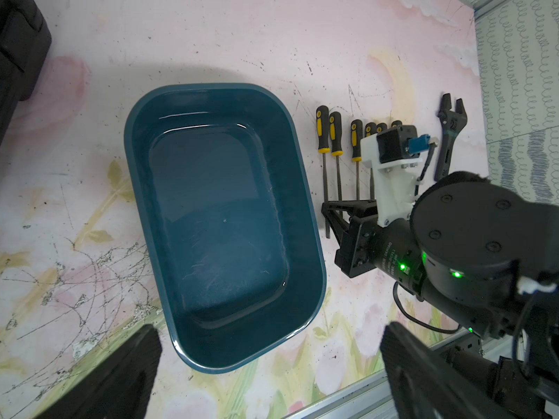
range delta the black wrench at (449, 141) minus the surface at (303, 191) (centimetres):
23.5
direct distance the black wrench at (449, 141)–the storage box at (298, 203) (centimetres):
41.7
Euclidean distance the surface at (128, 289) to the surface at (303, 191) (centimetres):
20.6
